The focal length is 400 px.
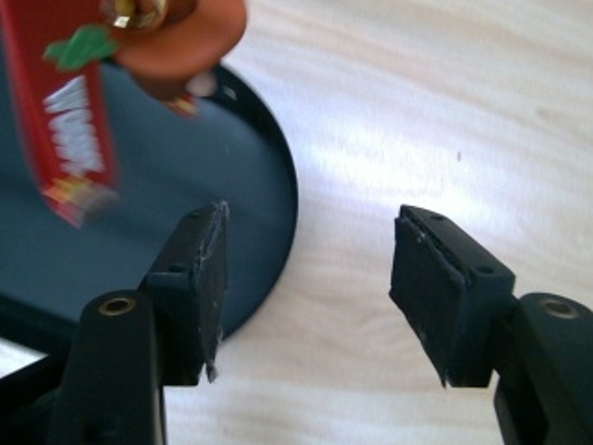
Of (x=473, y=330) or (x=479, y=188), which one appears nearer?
(x=473, y=330)

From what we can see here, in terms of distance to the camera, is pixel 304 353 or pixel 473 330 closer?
pixel 473 330

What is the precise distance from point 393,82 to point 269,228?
10.7cm

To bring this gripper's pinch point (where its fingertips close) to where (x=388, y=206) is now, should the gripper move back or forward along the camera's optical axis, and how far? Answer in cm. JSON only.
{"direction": "forward", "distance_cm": 10.4}

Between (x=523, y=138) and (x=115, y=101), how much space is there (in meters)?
0.223

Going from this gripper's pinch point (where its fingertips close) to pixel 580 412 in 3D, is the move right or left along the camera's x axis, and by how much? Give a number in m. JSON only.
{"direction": "right", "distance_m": 0.031}

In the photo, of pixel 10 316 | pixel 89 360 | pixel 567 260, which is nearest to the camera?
pixel 89 360

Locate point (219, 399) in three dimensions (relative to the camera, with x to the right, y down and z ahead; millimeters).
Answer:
(-39, 89, 200)

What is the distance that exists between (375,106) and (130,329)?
0.632 ft

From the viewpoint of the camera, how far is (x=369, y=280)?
21.2cm

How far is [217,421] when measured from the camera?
0.199 m

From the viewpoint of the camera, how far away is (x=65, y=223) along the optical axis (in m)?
0.204

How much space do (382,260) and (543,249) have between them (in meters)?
0.087

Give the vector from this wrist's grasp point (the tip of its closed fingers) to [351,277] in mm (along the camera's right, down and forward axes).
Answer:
(25, 22, 99)

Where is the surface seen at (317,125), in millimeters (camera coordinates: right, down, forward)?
(11, -53, 220)

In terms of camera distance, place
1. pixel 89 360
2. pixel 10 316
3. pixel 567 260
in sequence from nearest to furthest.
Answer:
pixel 89 360 < pixel 10 316 < pixel 567 260

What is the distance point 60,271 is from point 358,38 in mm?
205

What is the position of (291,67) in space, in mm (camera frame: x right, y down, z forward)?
(-3, -86, 223)

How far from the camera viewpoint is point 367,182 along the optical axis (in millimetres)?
218

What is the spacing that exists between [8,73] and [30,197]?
71mm

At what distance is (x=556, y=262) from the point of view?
0.219 m

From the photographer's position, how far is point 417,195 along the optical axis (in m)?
0.219

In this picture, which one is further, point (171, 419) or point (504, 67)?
point (504, 67)

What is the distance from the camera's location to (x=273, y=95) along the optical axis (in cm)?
22.1

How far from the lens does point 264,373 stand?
0.666 ft

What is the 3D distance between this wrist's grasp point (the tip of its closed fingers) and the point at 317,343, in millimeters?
109

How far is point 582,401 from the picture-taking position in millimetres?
52
